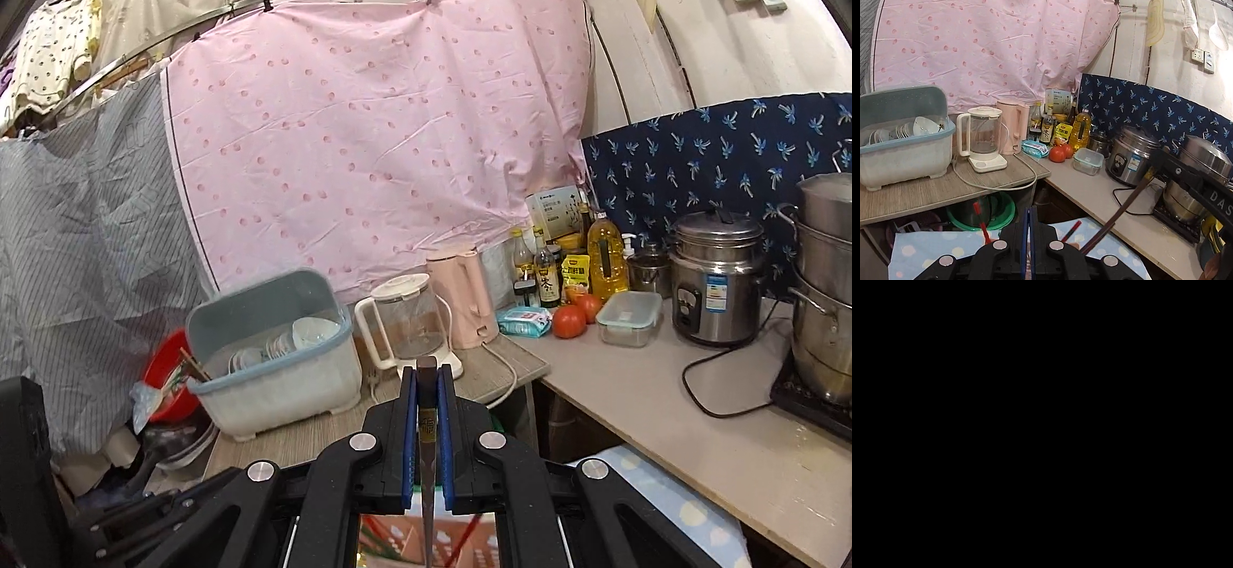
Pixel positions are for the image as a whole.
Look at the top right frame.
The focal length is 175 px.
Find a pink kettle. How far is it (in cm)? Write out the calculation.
Pixel: (1013, 128)
Edge pixels: (1008, 155), (1012, 104)
Size in the image = √((1012 − 1008)² + (155 − 104)²) = 51 px
Real size ≈ 23.6 cm
Distance from the camera = focal length × real size ÷ size in the image = 175 × 23.6 ÷ 51 = 81.0 cm
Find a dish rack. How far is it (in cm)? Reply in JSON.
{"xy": [901, 149], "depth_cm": 42.2}
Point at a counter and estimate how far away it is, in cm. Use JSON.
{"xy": [1113, 208], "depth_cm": 61.7}
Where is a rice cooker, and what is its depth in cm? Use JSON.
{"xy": [1132, 156], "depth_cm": 70.5}
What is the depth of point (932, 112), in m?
0.61
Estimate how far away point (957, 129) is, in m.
0.61
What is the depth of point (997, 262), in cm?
7.1
